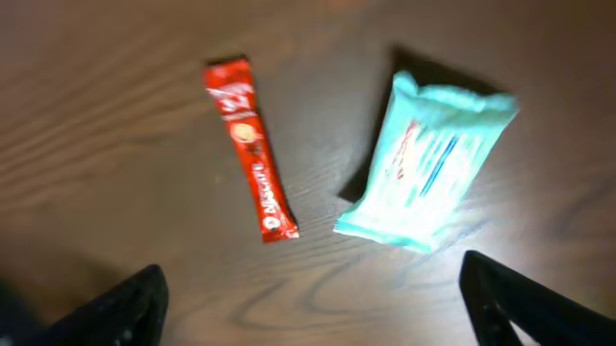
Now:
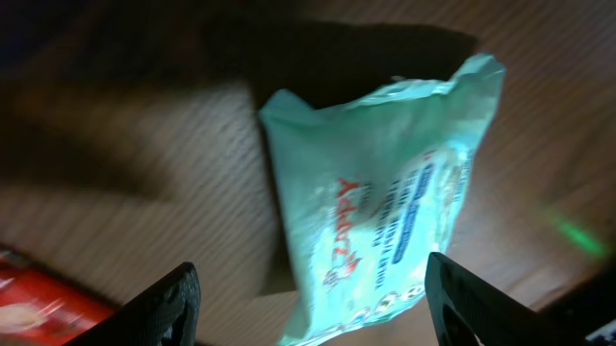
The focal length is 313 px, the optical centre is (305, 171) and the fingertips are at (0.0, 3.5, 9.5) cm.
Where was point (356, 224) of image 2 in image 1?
[411, 148]
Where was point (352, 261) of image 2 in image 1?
[400, 174]
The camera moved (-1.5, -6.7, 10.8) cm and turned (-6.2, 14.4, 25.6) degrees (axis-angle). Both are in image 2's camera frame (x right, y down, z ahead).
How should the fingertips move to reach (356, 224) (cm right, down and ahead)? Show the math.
Match in image 1: (411, 148)
Lens distortion: small
With the camera's turn undone = (411, 148) rotated by (6.2, -14.4, -25.6) degrees = (305, 91)
Parallax in y = 91 − 224 = -133 px
Pixels from centre = 91 − 171 = -80 px
Depth = (focal length × move down − pixels from centre × move ahead) ÷ parallax = (313 × (-6.7) − (-80) × 10.8) ÷ (-133) = (-2097.1 − (-864)) ÷ (-133) = -1233.1 ÷ (-133) = 9.3 cm
Right of the camera = (x − centre x) × depth ÷ focal length = (356 − 305) × 9.3 ÷ 313 = 1.5 cm
Down from the camera = (y − centre y) × depth ÷ focal length = (224 − 171) × 9.3 ÷ 313 = 1.6 cm
From the fingertips = (right, down, depth) − fingertips = (1.5, 1.6, 9.3) − (0.0, 3.5, 9.5) = (1.5, -1.9, -0.2) cm
Would the fingertips close on that exact spot? maybe
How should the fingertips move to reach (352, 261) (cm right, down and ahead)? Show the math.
Match in image 1: (400, 174)
Lens distortion: small
With the camera's turn undone = (400, 174) rotated by (6.2, -14.4, -25.6) degrees = (306, 118)
Parallax in y = 118 − 261 = -143 px
Pixels from centre = 118 − 171 = -53 px
Depth = (focal length × move down − pixels from centre × move ahead) ÷ parallax = (313 × (-6.7) − (-53) × 10.8) ÷ (-143) = (-2097.1 − (-572.4)) ÷ (-143) = -1524.7 ÷ (-143) = 10.7 cm
Right of the camera = (x − centre x) × depth ÷ focal length = (352 − 305) × 10.7 ÷ 313 = 1.6 cm
Down from the camera = (y − centre y) × depth ÷ focal length = (261 − 171) × 10.7 ÷ 313 = 3.1 cm
From the fingertips = (right, down, depth) − fingertips = (1.6, 3.1, 10.7) − (0.0, 3.5, 9.5) = (1.6, -0.4, 1.2) cm
Would the fingertips close on that exact spot? maybe
